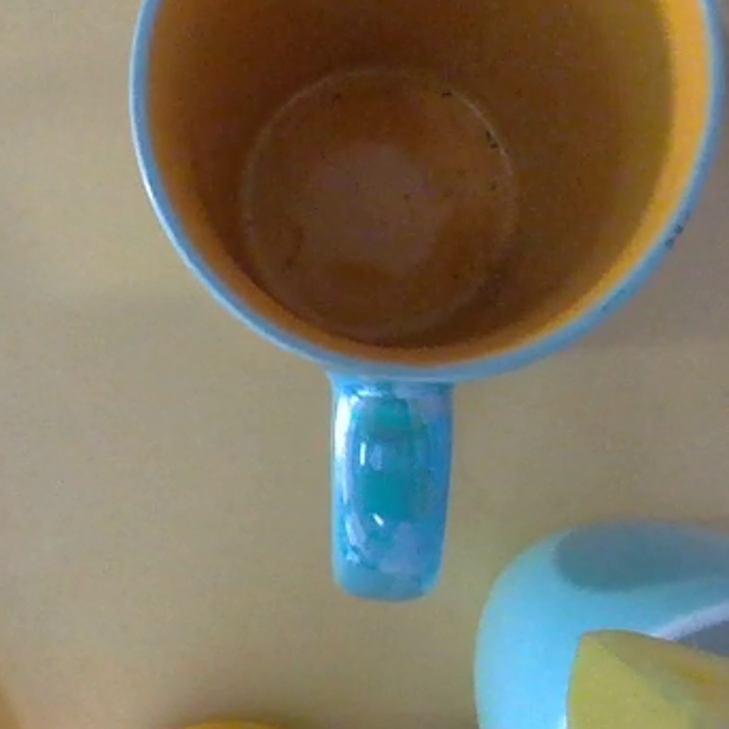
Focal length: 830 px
Always grabbing the leftmost remaining item in view, which of the pale blue cup at pixel 549,619 or the empty patterned blue cup at pixel 420,98 gets picked second?

the pale blue cup

If a horizontal line sweeps up the photo from its bottom edge, which would it touch first, the empty patterned blue cup at pixel 420,98 or the pale blue cup at pixel 549,619?

the pale blue cup

